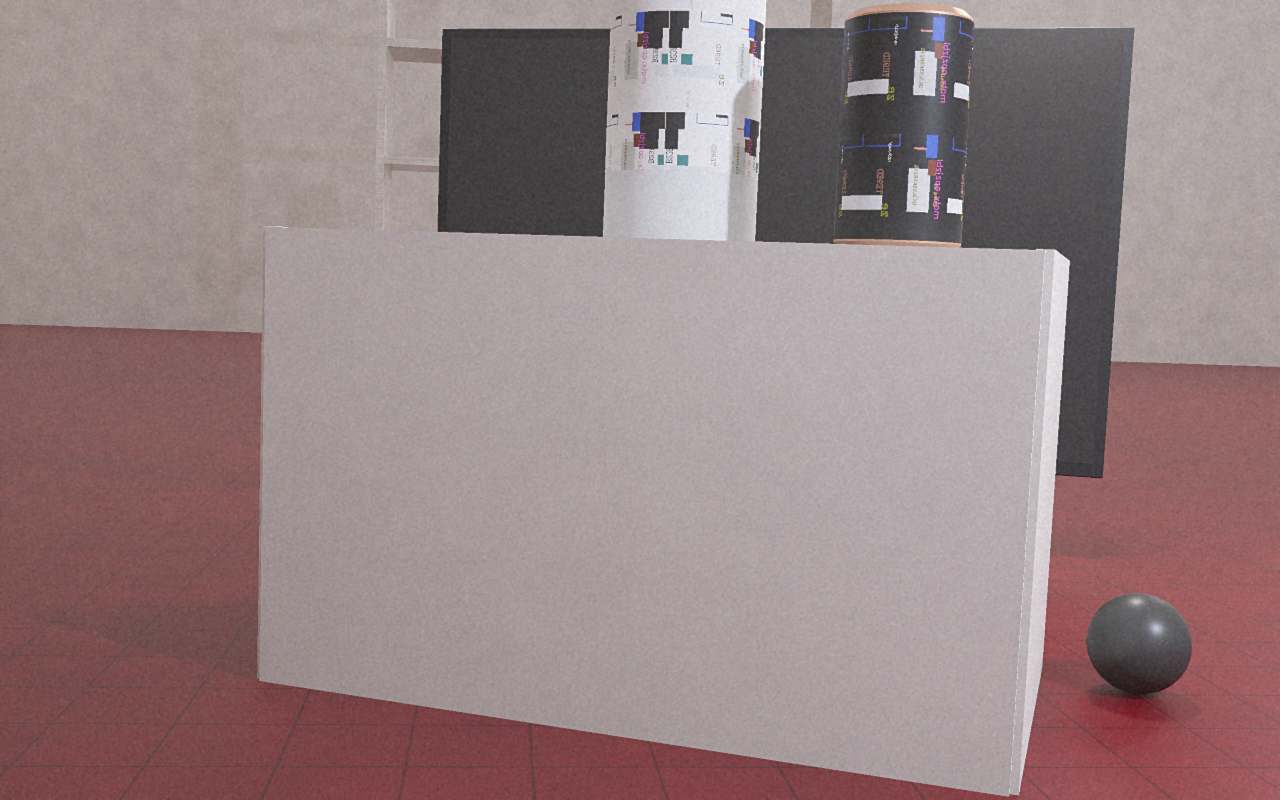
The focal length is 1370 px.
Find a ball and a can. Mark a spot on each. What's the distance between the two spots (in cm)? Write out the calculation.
Ball: at (1139, 643), depth: about 75.2 cm
Can: at (903, 125), depth: about 68.1 cm
Difference across the image: about 30.6 cm
Depth difference = 75.2 - 68.1 = 7.1 cm
Total distance = sqrt(difference across the image^2 + depth difference^2) = sqrt(30.6^2 + 7.1^2) = 31.4 cm
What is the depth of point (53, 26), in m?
4.098
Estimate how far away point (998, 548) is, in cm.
60.6
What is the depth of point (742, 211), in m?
0.764
